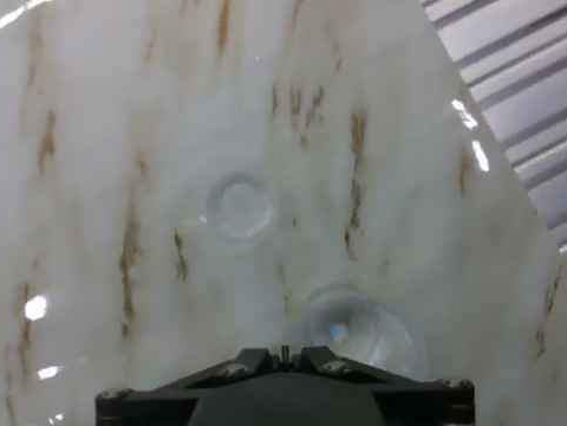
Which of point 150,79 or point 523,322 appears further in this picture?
point 150,79

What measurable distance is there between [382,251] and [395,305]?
4.3 cm

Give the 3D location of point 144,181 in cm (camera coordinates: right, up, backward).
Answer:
(-11.5, 2.6, -44.7)

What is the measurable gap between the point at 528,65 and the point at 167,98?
0.288 m

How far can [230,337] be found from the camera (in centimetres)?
43.5

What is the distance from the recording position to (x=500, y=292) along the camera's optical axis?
40.7 centimetres

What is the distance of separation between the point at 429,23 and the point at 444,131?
0.285 feet

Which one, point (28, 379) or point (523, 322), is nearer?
point (523, 322)

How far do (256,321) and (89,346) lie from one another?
0.472 feet

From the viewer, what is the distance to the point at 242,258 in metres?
0.434

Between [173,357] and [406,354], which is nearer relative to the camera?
[406,354]

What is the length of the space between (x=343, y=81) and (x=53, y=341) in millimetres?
323

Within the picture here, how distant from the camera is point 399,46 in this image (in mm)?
420

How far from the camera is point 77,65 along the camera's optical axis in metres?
0.457

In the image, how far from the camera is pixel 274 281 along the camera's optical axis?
430 mm

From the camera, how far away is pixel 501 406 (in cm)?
40.4

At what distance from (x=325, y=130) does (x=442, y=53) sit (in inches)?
4.29

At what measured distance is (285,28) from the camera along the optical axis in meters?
0.433

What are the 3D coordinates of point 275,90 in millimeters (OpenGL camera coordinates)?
(-6, 99, -433)

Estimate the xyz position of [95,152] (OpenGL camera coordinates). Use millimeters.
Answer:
(-158, 51, -454)

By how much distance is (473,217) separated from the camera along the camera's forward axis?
410 mm
